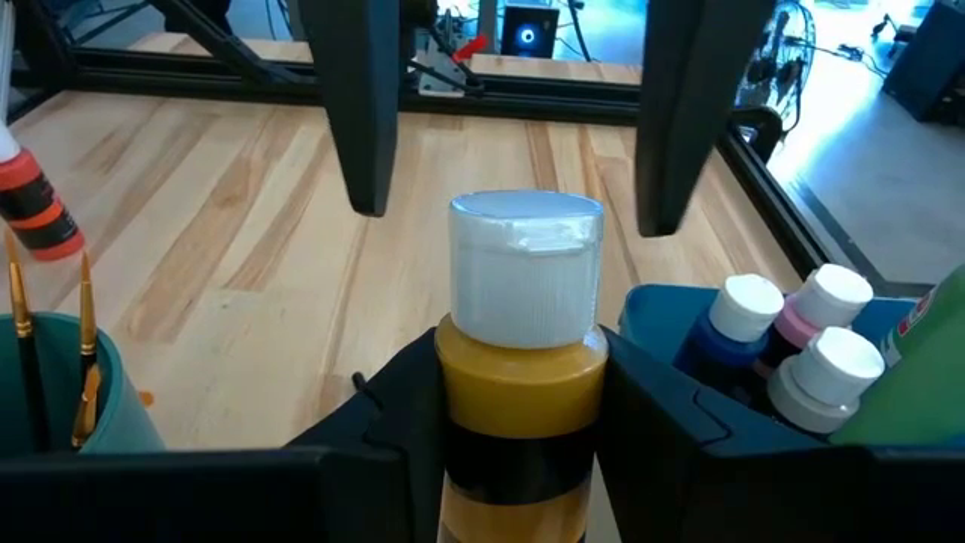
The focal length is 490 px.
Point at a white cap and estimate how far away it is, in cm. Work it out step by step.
Location: (523, 233)
Edge pixels: (451, 269), (599, 269)
Size in the image = 599 - 451 = 148 px
True size ≈ 2.4 cm
Distance from the camera = focal length · true size / size in the image = 490 · 2.4 / 148 = 7.9 cm
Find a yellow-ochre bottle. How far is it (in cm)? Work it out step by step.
Location: (520, 341)
Edge pixels: (442, 367), (603, 367)
Size in the image = 603 - 442 = 161 px
True size ≈ 2.8 cm
Distance from the camera = focal length · true size / size in the image = 490 · 2.8 / 161 = 8.5 cm
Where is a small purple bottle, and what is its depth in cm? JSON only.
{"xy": [726, 344], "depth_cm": 23.6}
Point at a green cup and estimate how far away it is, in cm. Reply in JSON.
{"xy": [125, 435], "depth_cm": 15.3}
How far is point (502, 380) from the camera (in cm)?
7.9
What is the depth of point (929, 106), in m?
2.51
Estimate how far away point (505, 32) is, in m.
2.08
